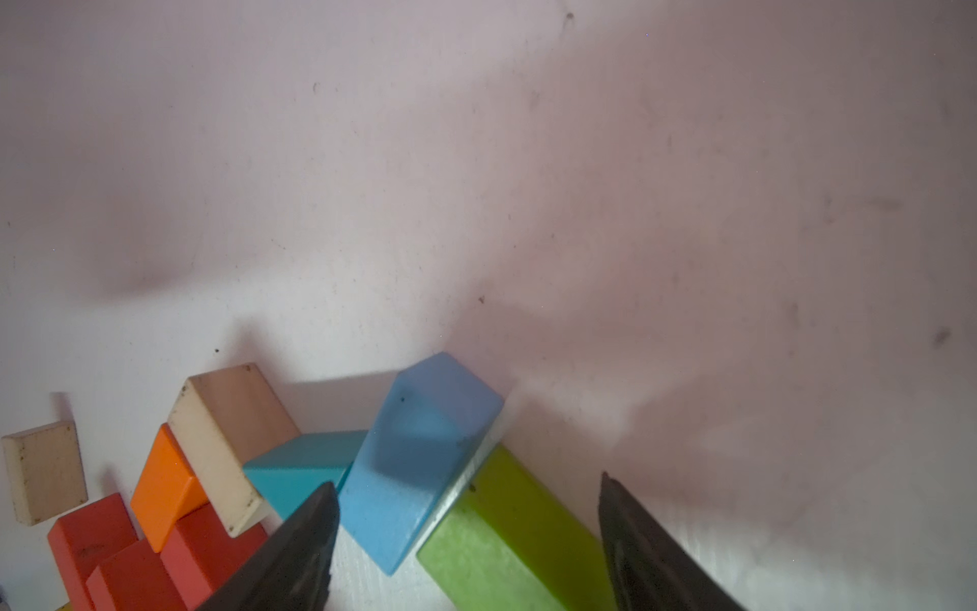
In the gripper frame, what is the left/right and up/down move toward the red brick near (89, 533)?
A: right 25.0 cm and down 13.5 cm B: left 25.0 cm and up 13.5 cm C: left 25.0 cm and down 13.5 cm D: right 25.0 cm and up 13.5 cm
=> C
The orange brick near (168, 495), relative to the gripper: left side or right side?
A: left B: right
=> A
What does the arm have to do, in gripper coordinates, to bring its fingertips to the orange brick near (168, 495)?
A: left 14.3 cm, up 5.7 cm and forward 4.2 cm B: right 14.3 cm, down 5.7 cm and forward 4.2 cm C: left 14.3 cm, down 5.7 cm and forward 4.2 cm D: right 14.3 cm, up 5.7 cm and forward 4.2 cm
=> C
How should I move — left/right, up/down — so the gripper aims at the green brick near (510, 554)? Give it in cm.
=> Right 1.0 cm and down 1.2 cm
